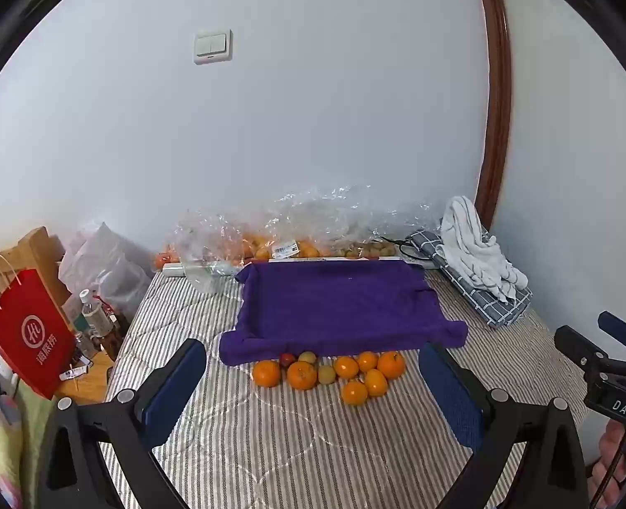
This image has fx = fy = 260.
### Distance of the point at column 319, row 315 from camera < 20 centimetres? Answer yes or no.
No.

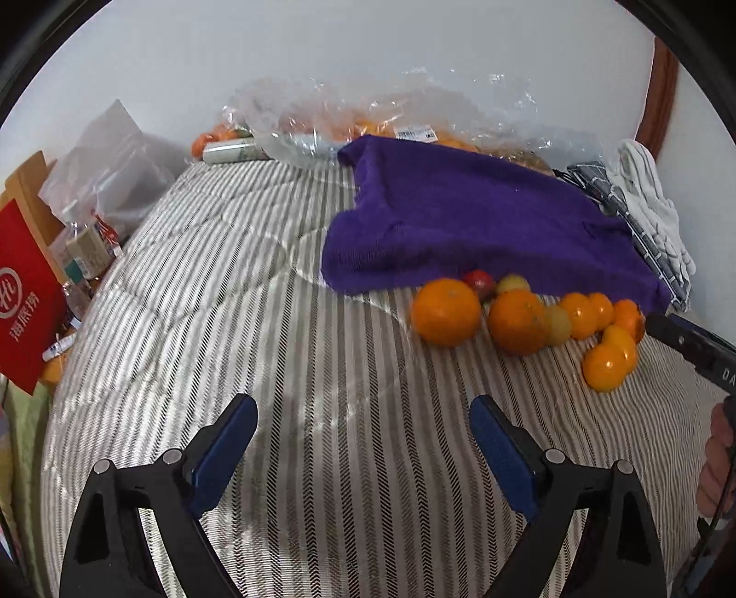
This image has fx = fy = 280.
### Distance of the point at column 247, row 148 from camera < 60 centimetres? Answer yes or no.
Yes.

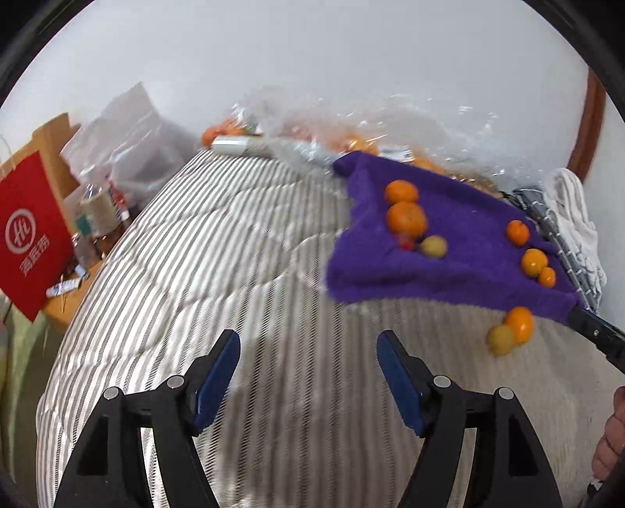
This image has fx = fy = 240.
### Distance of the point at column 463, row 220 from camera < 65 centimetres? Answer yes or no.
Yes.

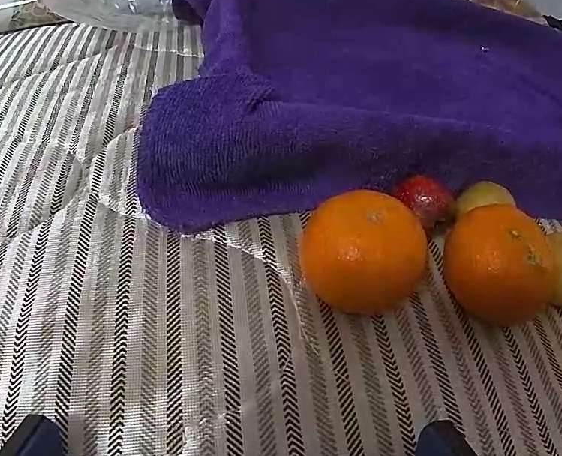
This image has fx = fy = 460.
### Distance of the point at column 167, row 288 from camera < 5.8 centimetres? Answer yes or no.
No.

